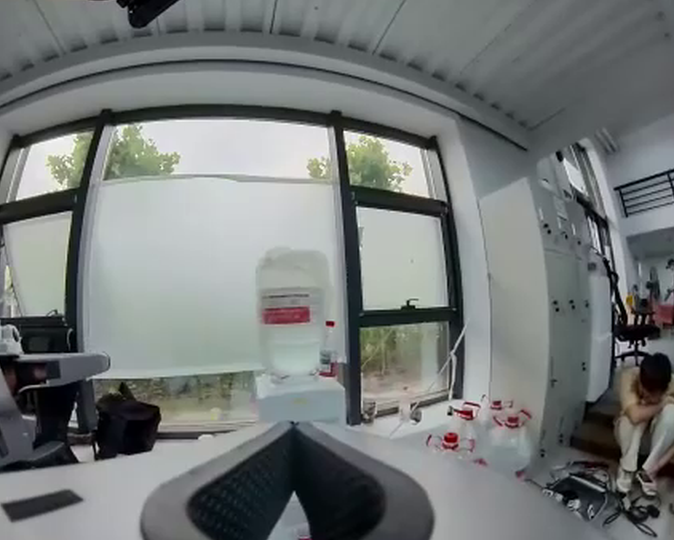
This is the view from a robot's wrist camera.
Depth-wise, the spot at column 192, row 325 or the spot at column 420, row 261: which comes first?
the spot at column 192, row 325

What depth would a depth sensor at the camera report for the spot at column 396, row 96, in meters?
approx. 1.62 metres

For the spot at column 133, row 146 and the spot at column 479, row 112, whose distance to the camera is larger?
the spot at column 479, row 112

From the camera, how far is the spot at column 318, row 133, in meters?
approx. 1.72 metres

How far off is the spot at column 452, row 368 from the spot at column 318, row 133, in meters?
approx. 2.05 metres

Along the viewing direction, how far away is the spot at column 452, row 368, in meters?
approx. 1.73 metres

